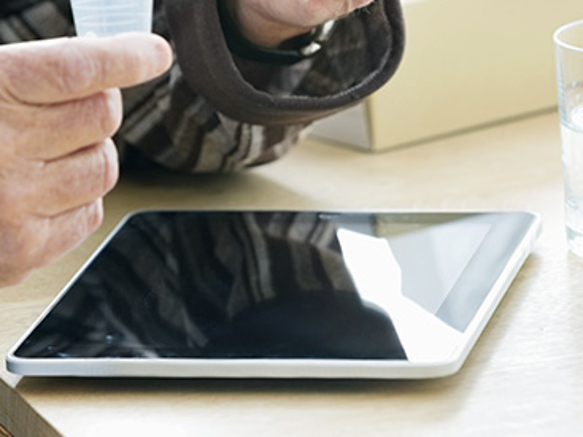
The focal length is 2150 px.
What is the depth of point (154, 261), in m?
0.947
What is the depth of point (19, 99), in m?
0.767
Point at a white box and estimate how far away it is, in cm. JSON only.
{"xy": [521, 8], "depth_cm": 114.6}
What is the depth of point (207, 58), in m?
1.013
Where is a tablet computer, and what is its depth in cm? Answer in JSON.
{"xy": [283, 296], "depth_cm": 88.8}
